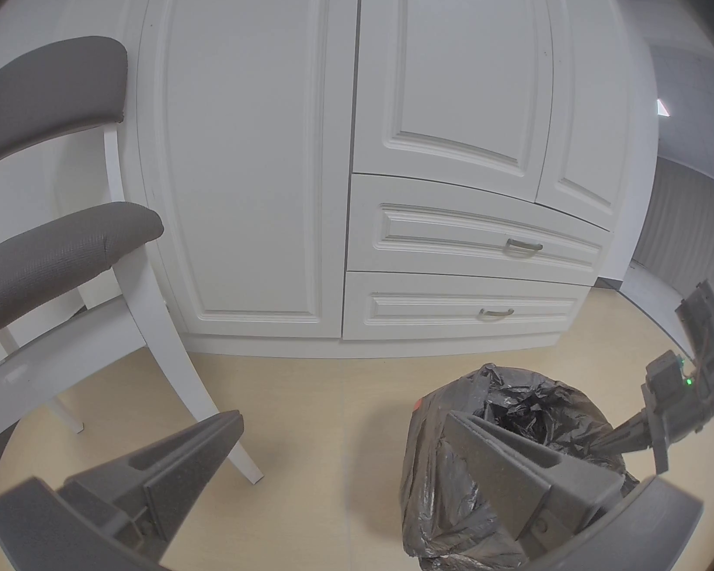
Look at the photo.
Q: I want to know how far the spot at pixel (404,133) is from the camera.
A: It's roughly 33.6 centimetres from the lens.
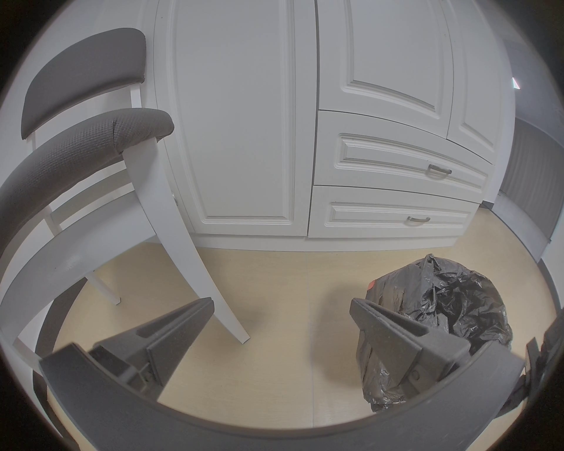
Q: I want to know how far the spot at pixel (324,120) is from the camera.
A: It's roughly 28.9 centimetres from the lens.
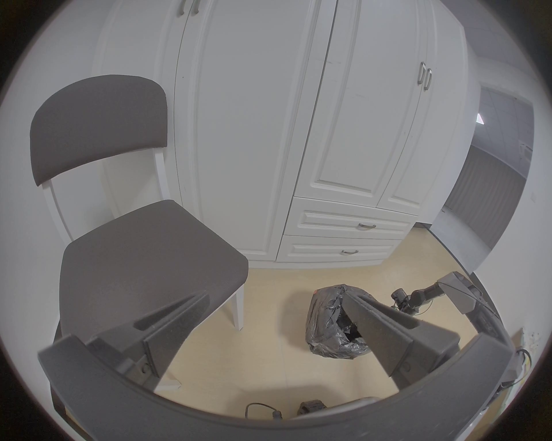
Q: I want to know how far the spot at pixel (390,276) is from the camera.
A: It's roughly 85.3 centimetres from the lens.
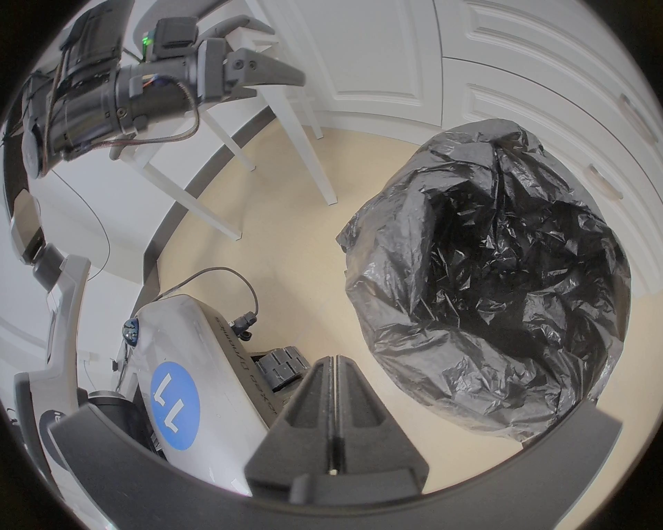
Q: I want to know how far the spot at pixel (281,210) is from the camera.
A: It's roughly 52.4 centimetres from the lens.
